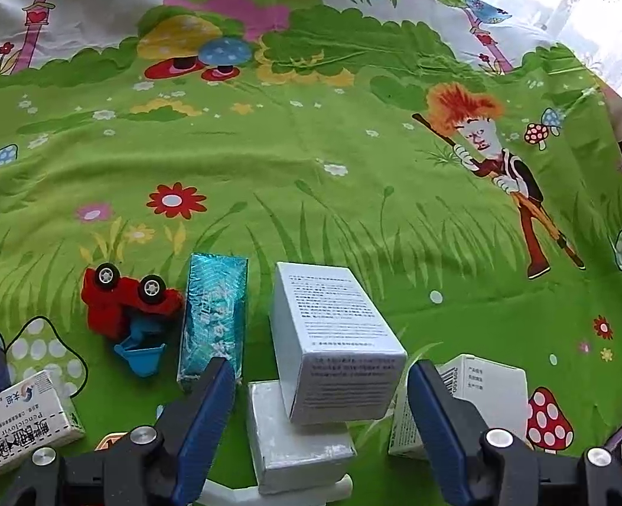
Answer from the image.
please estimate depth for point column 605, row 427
209 mm
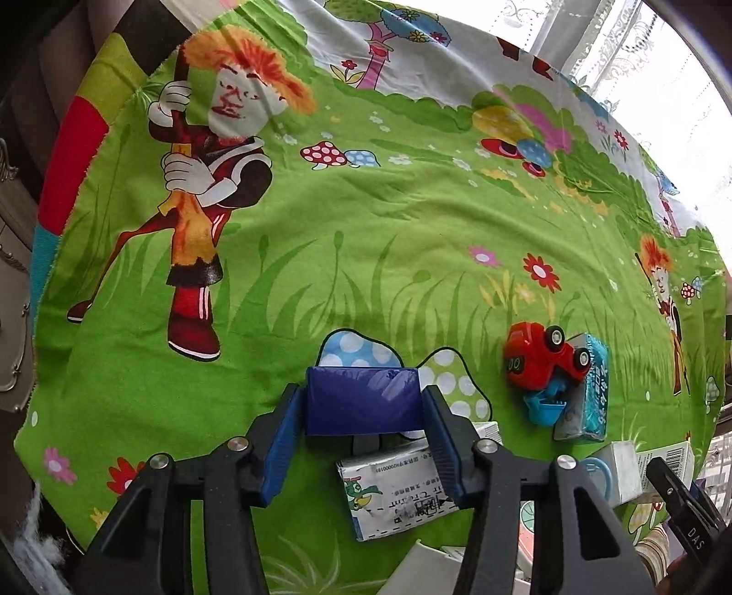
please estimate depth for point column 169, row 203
137 mm
